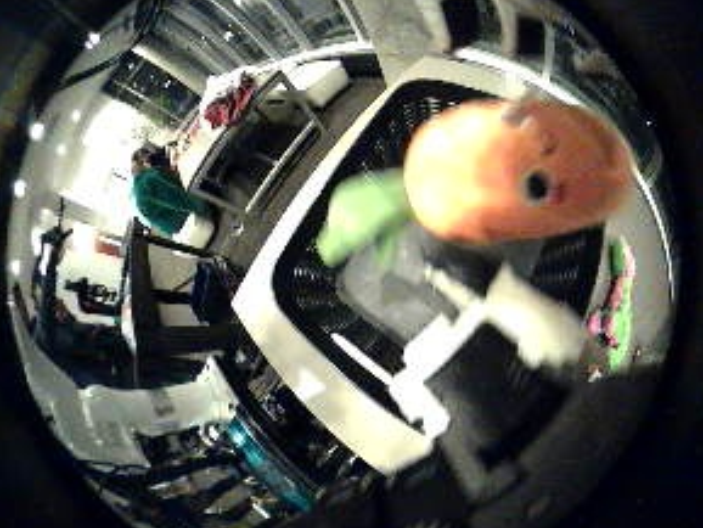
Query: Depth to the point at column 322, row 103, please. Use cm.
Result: 129.6 centimeters.
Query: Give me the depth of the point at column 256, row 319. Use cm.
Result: 37.6 centimeters.
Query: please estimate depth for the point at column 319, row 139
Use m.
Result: 1.364 meters.
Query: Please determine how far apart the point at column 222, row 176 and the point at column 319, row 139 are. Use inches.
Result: 53.4 inches.
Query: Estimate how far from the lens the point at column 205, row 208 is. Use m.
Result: 1.402 meters.
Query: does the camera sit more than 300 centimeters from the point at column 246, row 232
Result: No.
